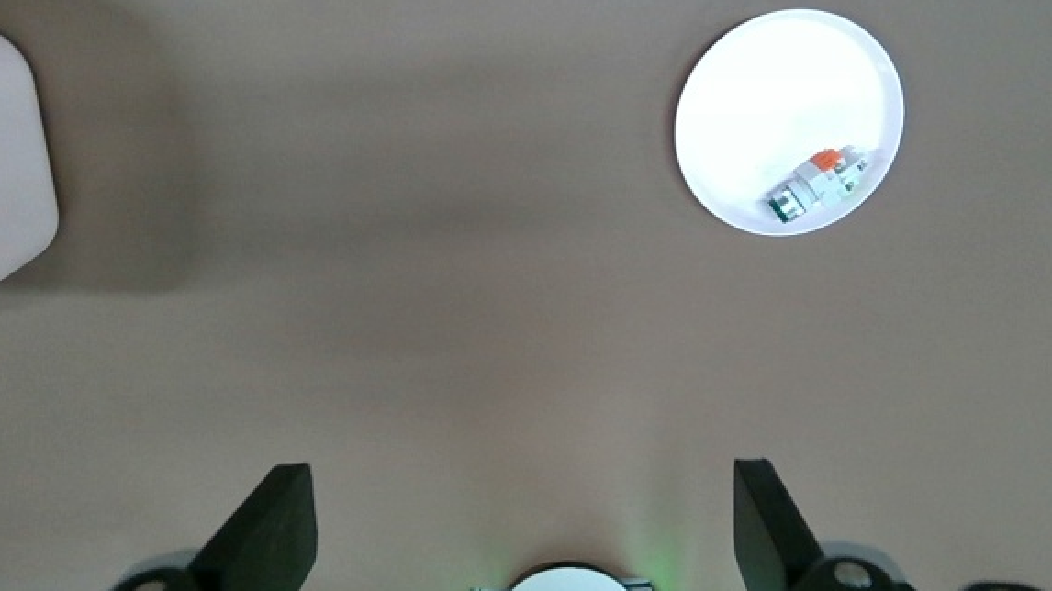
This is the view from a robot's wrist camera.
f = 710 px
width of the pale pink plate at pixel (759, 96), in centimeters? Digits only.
18.7
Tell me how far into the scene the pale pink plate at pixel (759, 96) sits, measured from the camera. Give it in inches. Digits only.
22.6
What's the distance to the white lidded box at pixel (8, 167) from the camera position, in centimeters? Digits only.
52.0
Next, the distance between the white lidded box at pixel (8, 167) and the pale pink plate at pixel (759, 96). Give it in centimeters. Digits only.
57.4
